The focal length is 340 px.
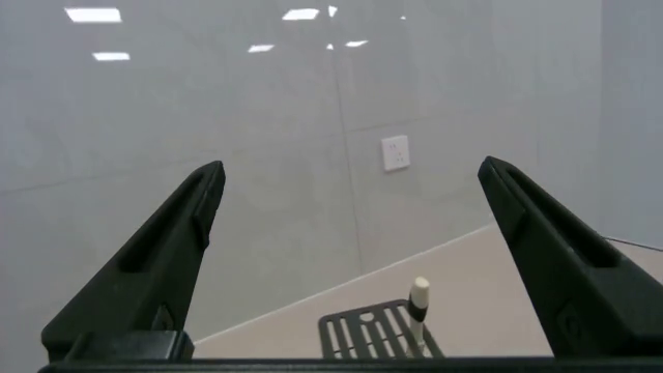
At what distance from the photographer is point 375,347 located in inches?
14.04

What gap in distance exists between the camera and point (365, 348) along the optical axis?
358mm
